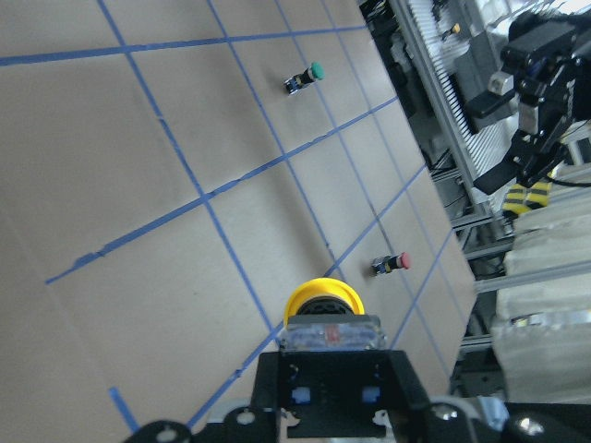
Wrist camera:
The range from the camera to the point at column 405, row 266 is 935 millimetres.
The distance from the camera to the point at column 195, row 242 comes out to 654 millimetres.
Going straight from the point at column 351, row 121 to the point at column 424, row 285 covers 476 millimetres.
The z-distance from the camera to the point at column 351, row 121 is 1089 millimetres.
